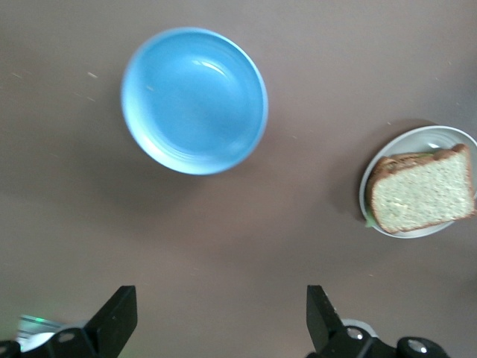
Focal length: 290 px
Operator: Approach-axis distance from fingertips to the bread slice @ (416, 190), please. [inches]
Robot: about 10.2 in
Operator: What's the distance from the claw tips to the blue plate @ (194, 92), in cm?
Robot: about 31.2 cm
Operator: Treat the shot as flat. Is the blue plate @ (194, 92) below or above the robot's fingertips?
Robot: above
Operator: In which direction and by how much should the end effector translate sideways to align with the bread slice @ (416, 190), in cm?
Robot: 26.7 cm right
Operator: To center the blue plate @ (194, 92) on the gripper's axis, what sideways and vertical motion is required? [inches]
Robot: 2.2 in left / 6.6 in up
